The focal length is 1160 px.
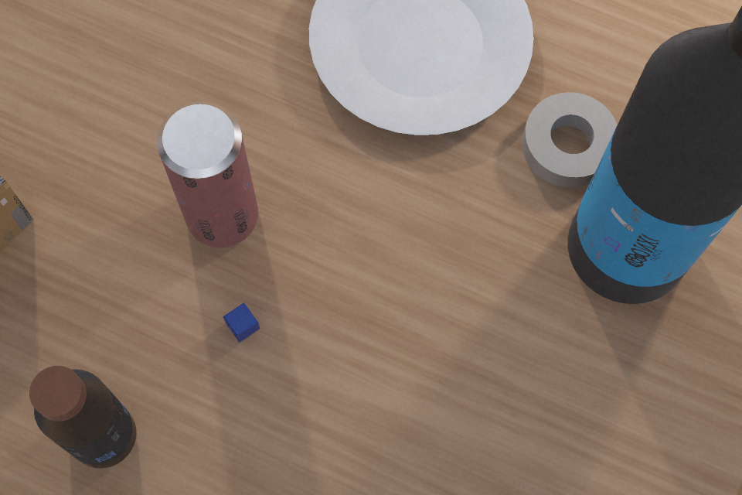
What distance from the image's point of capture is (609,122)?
0.858 metres

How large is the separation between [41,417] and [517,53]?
1.438ft

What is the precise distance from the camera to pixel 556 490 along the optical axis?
2.574 ft

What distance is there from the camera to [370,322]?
0.824m

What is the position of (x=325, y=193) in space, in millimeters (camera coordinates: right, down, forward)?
(-34, -40, 857)

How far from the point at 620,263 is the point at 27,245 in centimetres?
41.9

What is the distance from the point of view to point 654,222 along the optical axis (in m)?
0.692

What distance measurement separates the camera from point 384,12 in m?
0.905

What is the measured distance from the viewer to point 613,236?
743mm

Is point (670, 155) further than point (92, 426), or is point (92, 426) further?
point (92, 426)

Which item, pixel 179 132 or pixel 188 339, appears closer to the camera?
pixel 179 132

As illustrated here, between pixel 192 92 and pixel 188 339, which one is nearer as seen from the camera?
pixel 188 339

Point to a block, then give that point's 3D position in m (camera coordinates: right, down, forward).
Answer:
[241,322], at (-0.089, 0.052, 0.805)

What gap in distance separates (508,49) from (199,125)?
0.275 meters

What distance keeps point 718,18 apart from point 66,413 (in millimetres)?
577

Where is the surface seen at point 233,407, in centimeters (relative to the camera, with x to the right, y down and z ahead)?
(-9.5, 11.0, 80.2)

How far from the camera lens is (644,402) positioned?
2.644ft

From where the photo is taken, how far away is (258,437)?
79.5 cm
